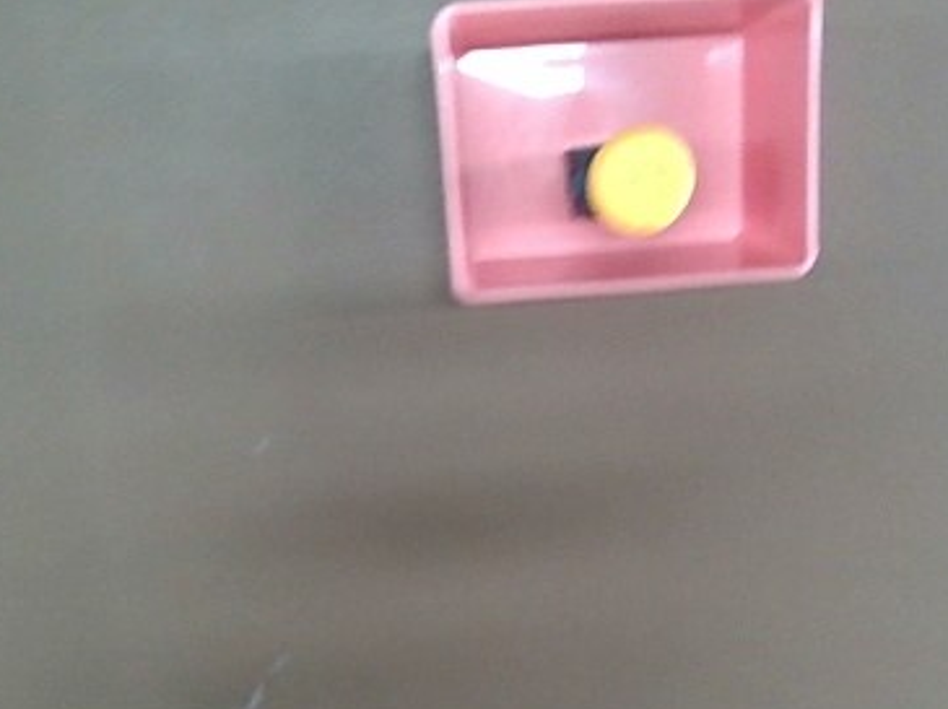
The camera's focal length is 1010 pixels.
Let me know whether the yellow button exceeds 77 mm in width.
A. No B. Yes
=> A
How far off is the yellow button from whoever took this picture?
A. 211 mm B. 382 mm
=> B
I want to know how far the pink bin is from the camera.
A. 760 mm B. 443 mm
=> B
